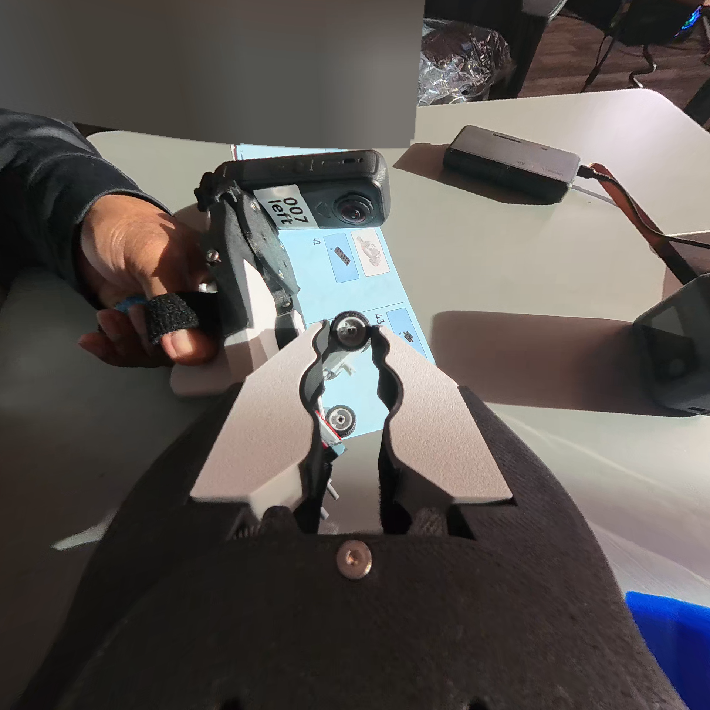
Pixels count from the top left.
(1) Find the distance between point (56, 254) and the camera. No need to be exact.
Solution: 18 cm
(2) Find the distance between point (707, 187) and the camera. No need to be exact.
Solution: 32 cm
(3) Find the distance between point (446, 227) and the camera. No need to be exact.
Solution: 29 cm
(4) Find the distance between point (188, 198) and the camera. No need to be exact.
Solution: 31 cm
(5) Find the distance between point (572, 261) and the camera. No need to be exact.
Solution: 27 cm
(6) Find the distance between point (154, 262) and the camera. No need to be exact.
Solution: 15 cm
